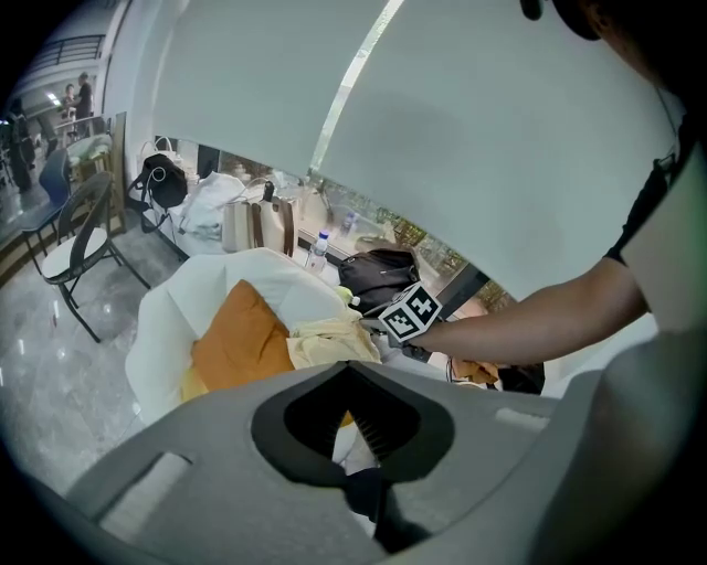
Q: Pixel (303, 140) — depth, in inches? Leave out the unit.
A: 20.2
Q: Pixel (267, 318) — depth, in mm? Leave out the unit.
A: 463
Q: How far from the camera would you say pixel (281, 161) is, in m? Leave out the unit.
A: 0.573
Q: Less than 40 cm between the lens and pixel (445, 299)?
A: No.
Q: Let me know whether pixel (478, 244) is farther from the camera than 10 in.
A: Yes.
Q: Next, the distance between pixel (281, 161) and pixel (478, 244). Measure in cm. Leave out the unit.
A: 85.2
